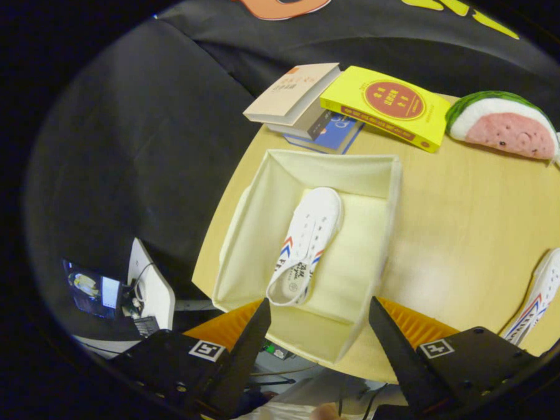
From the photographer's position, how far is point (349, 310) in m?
0.287

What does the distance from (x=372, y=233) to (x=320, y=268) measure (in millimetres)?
118

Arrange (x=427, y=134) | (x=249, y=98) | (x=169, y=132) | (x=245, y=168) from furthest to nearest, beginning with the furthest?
(x=249, y=98)
(x=169, y=132)
(x=245, y=168)
(x=427, y=134)

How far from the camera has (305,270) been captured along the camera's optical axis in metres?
0.325

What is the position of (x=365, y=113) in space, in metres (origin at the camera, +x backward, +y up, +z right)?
(-0.330, 0.224, 0.156)

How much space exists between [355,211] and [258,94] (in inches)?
30.41

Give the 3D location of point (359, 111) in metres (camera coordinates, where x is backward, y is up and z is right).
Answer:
(-0.335, 0.230, 0.145)

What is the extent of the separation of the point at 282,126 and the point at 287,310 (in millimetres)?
439

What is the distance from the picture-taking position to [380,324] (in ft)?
0.324

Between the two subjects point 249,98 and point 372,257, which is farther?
point 249,98

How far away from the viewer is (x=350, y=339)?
15.1 centimetres

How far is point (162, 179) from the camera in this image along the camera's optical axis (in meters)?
0.751

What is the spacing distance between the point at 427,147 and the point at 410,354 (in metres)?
0.406

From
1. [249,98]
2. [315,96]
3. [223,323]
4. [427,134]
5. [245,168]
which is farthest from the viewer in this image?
[249,98]

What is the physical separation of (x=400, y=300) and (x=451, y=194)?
0.239 meters

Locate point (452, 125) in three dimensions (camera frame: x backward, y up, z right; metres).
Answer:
(-0.245, 0.197, 0.316)

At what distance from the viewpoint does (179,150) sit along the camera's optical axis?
2.448ft

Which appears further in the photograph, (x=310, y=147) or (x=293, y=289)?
(x=310, y=147)

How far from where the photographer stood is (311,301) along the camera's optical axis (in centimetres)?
32.6

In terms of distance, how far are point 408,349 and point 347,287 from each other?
26.6 centimetres

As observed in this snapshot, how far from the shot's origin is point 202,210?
960 millimetres

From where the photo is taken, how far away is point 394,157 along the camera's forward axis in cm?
18.6

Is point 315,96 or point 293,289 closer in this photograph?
point 293,289
